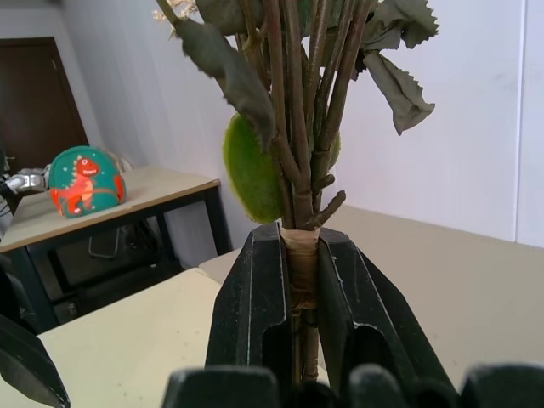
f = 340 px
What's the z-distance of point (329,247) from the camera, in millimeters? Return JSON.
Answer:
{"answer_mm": 81}
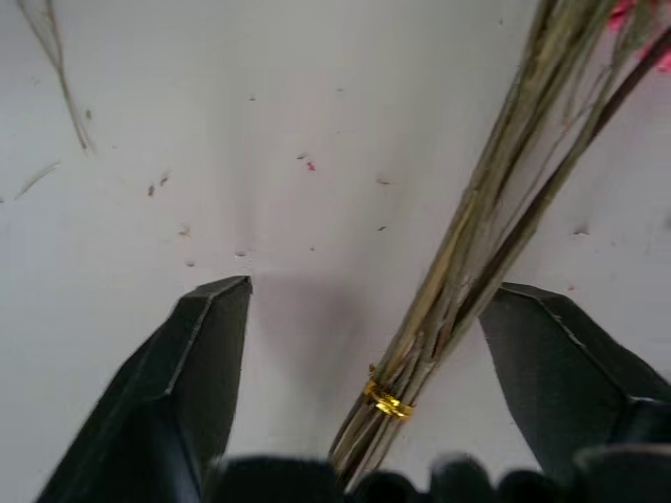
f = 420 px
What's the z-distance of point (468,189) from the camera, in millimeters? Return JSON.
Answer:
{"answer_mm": 91}
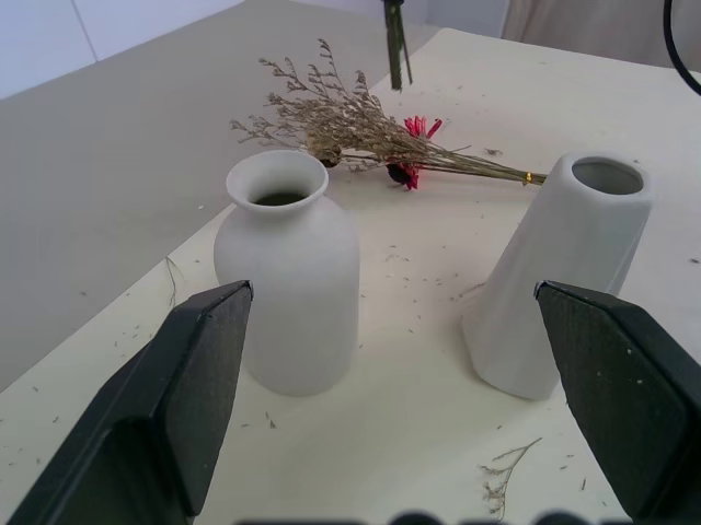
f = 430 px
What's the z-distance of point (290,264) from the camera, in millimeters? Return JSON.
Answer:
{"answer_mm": 195}
